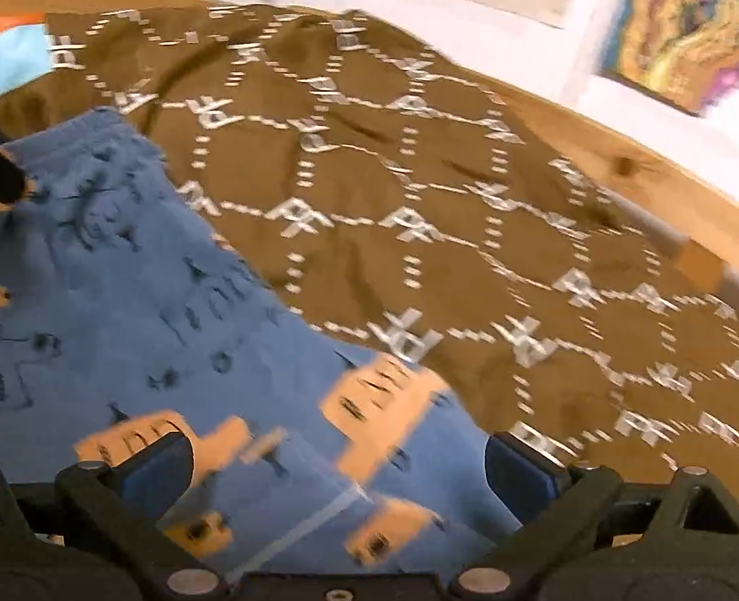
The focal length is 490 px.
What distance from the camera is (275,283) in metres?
0.29

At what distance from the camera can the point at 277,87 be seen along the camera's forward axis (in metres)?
0.35

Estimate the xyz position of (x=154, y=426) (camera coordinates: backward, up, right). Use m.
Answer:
(-0.200, -0.055, -0.094)

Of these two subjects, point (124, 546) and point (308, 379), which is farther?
point (308, 379)

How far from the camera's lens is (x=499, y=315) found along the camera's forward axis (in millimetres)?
287

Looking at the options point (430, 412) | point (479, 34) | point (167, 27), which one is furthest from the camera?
point (479, 34)

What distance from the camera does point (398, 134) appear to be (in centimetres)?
37.9

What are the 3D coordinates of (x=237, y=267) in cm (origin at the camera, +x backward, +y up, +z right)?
(-25.1, 1.7, -6.8)

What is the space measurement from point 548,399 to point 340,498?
0.481ft

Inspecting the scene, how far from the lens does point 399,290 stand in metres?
0.29

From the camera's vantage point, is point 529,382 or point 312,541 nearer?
point 312,541

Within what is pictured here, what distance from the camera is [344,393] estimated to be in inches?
8.99

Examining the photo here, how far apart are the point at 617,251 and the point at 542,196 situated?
0.08 meters

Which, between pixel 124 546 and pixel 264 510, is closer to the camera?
pixel 124 546

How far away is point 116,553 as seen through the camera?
0.190ft

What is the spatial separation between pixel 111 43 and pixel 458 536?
372 millimetres

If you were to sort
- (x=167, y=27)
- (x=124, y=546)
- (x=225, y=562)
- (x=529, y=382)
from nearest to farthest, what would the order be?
1. (x=124, y=546)
2. (x=225, y=562)
3. (x=529, y=382)
4. (x=167, y=27)

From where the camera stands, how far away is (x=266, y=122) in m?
0.32

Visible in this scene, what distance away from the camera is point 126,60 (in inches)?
11.86

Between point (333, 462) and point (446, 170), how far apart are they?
256 mm

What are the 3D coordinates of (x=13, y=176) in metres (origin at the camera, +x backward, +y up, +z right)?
(-0.205, 0.067, -0.184)

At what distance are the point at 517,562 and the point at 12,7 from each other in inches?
22.04

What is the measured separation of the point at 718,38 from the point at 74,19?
587 mm
